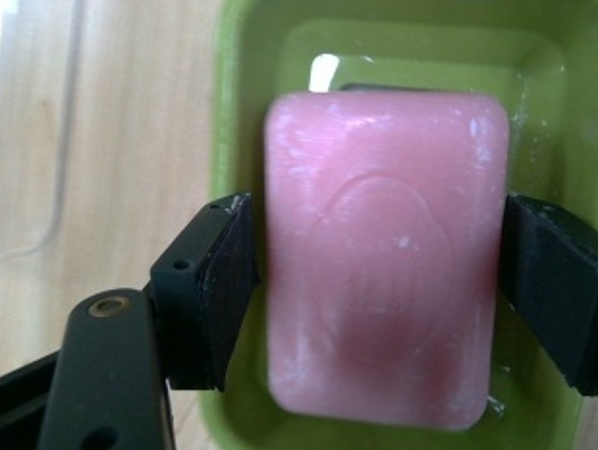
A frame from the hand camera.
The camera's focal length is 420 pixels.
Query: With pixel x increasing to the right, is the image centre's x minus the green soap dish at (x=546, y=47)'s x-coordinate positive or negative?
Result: Negative
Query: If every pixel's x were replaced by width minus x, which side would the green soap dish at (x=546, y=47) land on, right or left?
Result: Left
